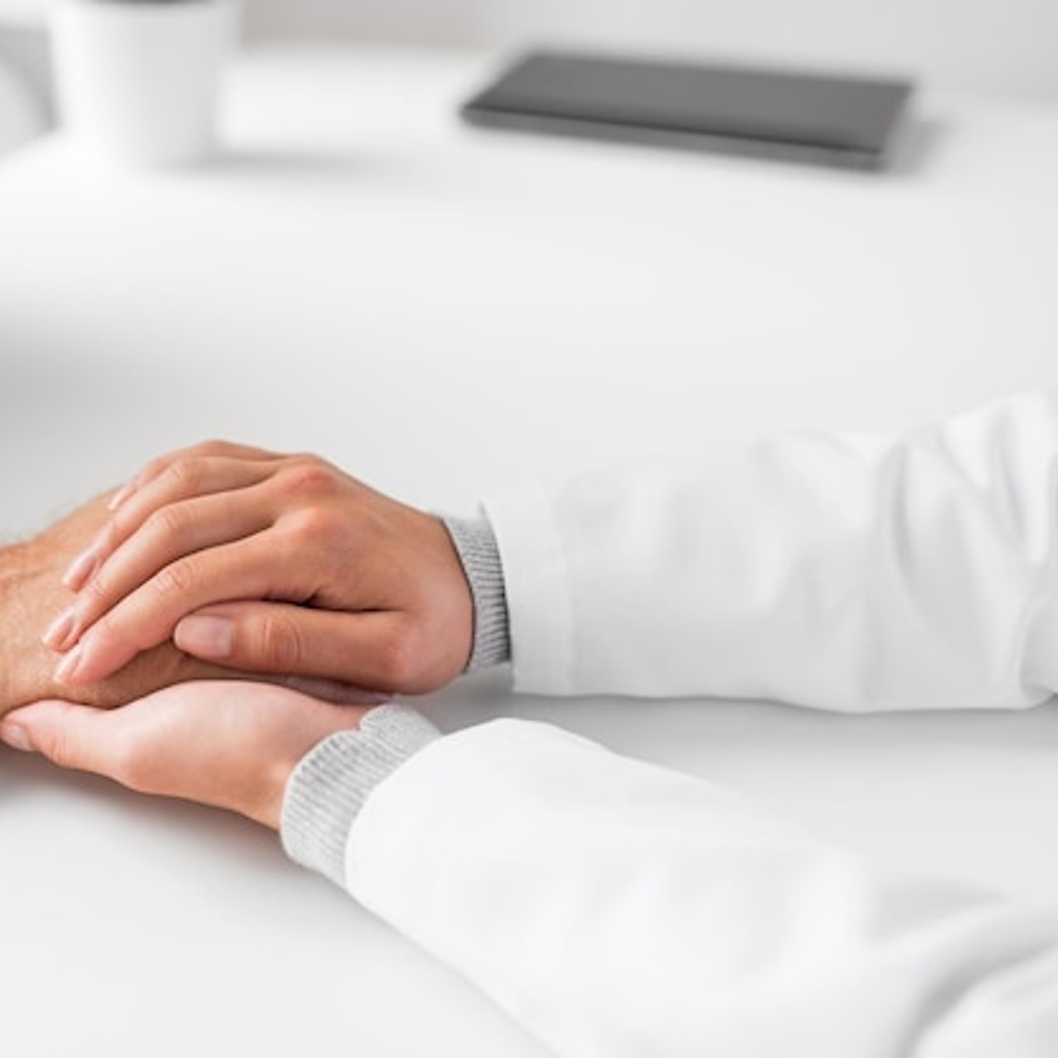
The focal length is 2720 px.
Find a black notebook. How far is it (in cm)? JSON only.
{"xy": [696, 107], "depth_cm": 172.8}
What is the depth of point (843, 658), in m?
1.052
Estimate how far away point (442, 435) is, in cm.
128.3
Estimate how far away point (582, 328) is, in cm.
140.9
